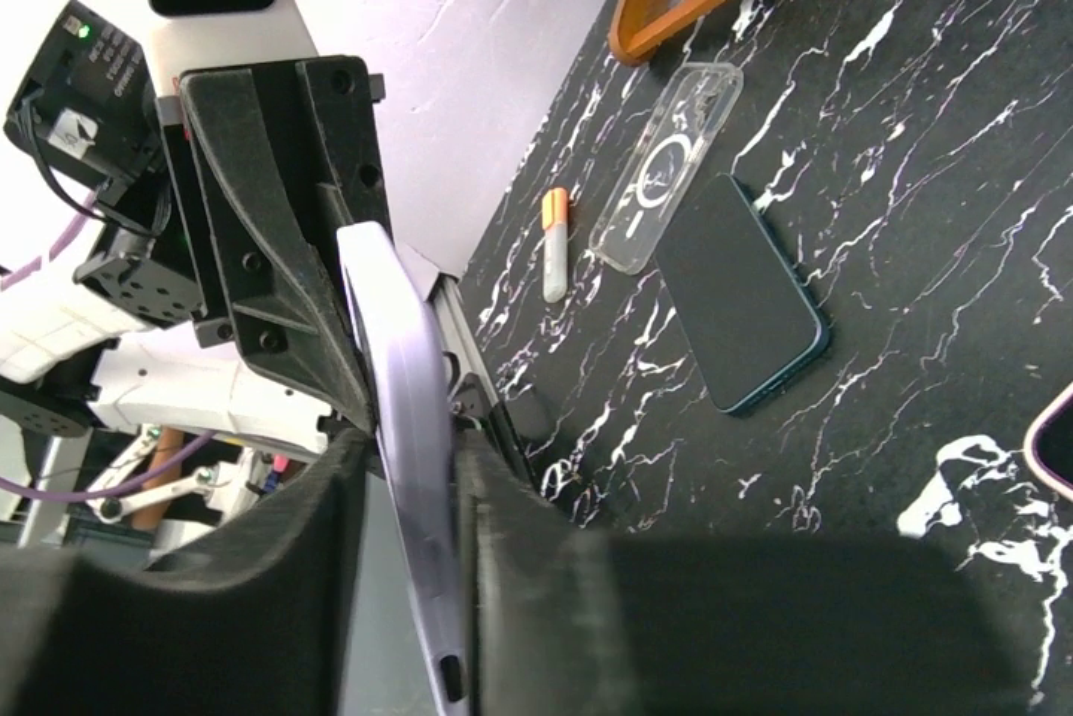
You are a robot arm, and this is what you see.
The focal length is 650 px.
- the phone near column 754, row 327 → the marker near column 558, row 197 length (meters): 0.292
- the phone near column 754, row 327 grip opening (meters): 0.069
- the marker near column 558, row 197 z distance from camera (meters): 0.593
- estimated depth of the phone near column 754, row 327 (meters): 0.340
